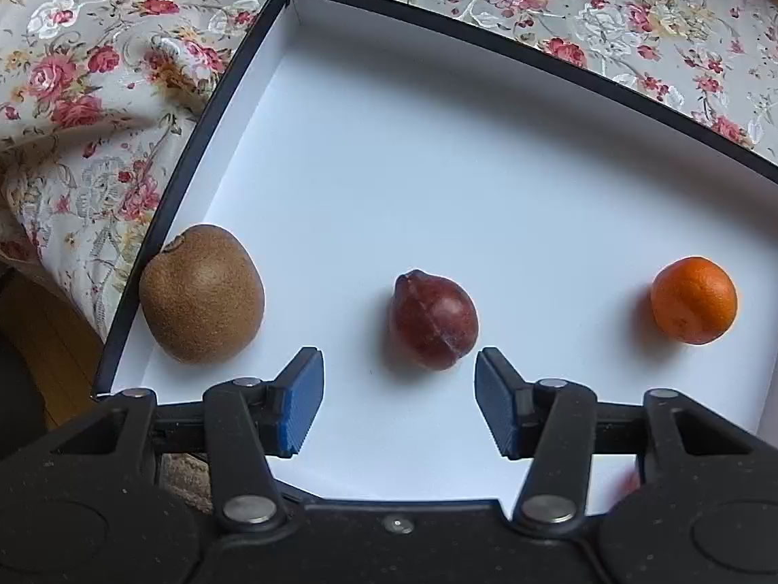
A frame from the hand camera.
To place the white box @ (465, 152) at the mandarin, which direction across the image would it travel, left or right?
Right.
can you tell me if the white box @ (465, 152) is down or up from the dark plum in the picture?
Up.
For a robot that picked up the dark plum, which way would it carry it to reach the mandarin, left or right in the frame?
Right.
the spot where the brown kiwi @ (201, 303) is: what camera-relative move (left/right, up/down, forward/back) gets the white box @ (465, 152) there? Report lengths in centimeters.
Left 11cm, down 7cm and back 6cm.
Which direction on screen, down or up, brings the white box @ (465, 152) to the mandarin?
Down.
